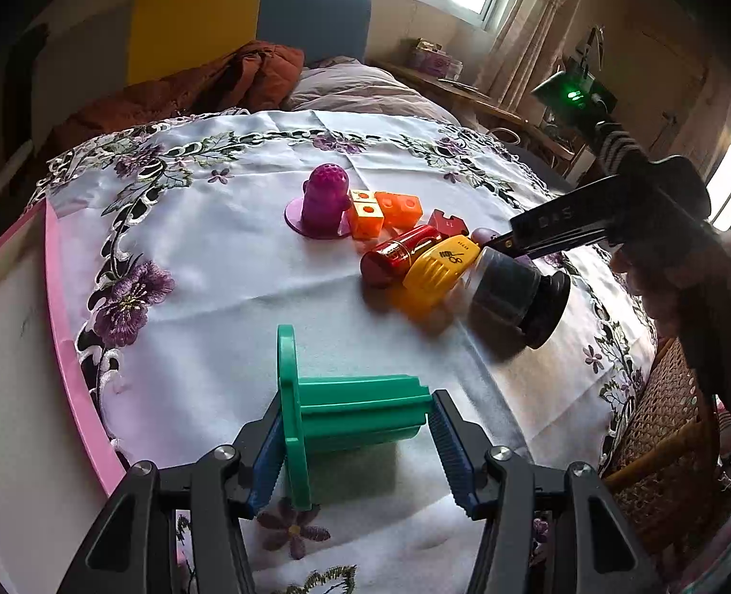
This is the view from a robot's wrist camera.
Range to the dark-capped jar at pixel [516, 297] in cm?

It's 17.1 centimeters away.

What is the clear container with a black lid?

It looks like a small jar lying on its side.

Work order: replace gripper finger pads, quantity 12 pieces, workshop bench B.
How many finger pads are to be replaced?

The work order calls for 12 pieces.

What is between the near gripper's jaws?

A green plastic piece with a flat flange and a ribbed body is between the jaws.

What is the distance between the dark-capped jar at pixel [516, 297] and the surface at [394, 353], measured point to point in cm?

Around 8.8 centimeters, point to point.

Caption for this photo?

A gripper holds a green plastic piece above a flowery tablecloth scattered with small colourful objects.

